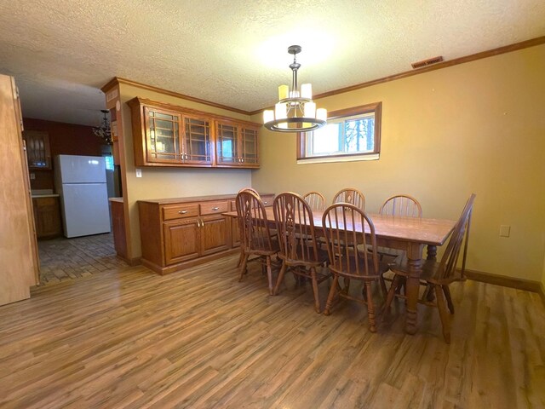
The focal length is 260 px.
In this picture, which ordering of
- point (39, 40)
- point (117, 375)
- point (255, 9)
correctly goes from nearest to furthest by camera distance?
point (117, 375) < point (255, 9) < point (39, 40)

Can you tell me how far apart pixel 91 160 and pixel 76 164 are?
10.6 inches

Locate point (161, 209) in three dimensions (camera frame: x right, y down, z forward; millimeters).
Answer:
(-1282, 54, 2961)

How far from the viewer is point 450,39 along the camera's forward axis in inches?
89.4

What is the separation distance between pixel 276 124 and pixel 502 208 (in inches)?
94.4

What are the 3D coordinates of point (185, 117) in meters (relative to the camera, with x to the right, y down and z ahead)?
(-1.18, -1.18, 3.47)

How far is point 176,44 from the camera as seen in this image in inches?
90.7

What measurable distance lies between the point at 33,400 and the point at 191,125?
308 cm

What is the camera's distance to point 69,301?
2404mm

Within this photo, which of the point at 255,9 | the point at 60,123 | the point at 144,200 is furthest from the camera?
the point at 60,123

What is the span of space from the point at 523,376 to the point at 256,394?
1498 millimetres

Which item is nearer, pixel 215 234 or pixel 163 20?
pixel 163 20

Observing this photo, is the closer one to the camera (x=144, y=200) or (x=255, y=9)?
(x=255, y=9)

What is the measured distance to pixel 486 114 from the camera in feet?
8.45

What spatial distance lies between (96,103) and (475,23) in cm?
485

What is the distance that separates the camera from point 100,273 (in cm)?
312

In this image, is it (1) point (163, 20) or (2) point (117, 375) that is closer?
(2) point (117, 375)

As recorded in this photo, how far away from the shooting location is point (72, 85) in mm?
3268

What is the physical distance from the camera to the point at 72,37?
2.16 metres

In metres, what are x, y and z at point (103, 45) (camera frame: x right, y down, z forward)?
(-1.50, -1.41, 2.28)

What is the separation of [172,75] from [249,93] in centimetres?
106

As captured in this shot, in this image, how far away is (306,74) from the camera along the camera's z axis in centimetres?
302

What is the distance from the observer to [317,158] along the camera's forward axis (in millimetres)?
3871
